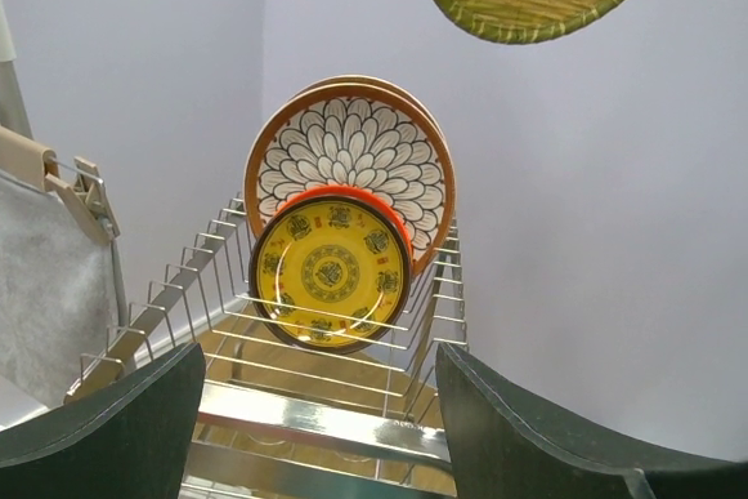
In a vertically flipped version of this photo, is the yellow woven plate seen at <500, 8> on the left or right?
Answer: right
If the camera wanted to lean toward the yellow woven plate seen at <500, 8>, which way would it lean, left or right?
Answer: right
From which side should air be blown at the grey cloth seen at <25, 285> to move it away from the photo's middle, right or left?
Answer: right
